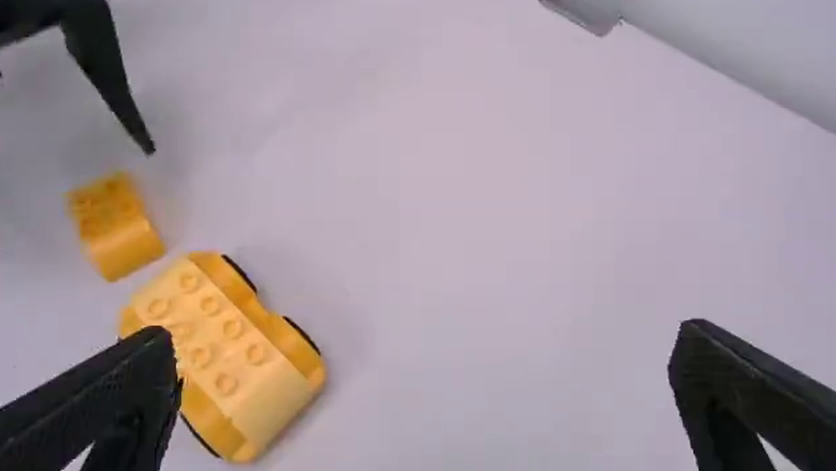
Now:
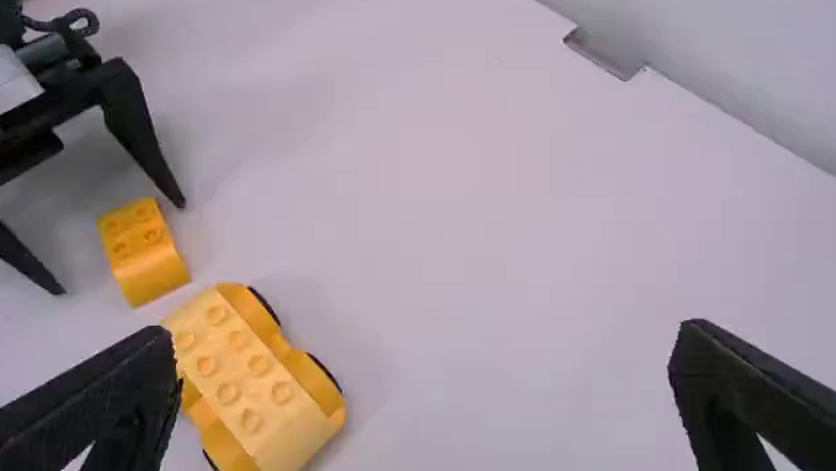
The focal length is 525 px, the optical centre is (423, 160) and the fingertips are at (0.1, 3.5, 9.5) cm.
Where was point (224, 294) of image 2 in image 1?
[197, 262]
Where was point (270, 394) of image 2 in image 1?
[245, 357]
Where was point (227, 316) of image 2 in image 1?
[200, 284]
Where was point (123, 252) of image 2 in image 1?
[94, 227]
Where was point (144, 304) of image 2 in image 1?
[119, 279]
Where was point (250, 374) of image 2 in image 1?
[224, 338]
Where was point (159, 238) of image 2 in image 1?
[132, 212]
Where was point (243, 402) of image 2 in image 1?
[218, 365]
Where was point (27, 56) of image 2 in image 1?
out of view
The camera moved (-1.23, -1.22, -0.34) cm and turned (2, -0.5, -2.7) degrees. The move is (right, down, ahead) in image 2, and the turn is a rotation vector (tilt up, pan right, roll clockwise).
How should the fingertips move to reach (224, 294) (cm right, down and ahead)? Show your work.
In image 1: (197, 262)
Lens distortion: small
Corrected for the turn = (197, 262) rotated by (-2, 0.5, 2.7) degrees = (196, 270)
Shift in x = 196 - 224 = -28 px
Pixels from centre = 196 - 423 = -227 px
Depth = (focal length · move right - pixels from centre · move ahead) / shift = (525 · (-1.23) - (-227) · (-0.34)) / (-28) = (-645.75 - 77.18) / (-28) = -722.93 / (-28) = 25.8 cm
Right of the camera = (x - centre x) · depth / focal length = (224 - 423) · 25.8 / 525 = -9.8 cm
Down from the camera = (y - centre y) · depth / focal length = (294 - 160) · 25.8 / 525 = 6.6 cm
From the fingertips = (right, down, depth) - fingertips = (-9.8, 6.6, 25.8) - (0.1, 3.5, 9.5) = (-9.9, 3.1, 16.3) cm
Is that point where the fingertips would close? no
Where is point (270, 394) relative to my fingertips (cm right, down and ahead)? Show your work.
In image 1: (245, 357)
Lens distortion: small
Corrected for the turn = (245, 357) rotated by (-2, 0.5, 2.7) degrees = (238, 369)
Shift in x = 238 - 270 = -32 px
Pixels from centre = 238 - 423 = -185 px
Depth = (focal length · move right - pixels from centre · move ahead) / shift = (525 · (-1.23) - (-185) · (-0.34)) / (-32) = (-645.75 - 62.9) / (-32) = -708.65 / (-32) = 22.1 cm
Right of the camera = (x - centre x) · depth / focal length = (270 - 423) · 22.1 / 525 = -6.4 cm
Down from the camera = (y - centre y) · depth / focal length = (394 - 160) · 22.1 / 525 = 9.9 cm
From the fingertips = (right, down, depth) - fingertips = (-6.4, 9.9, 22.1) - (0.1, 3.5, 9.5) = (-6.5, 6.4, 12.6) cm
Is that point where the fingertips would close? no
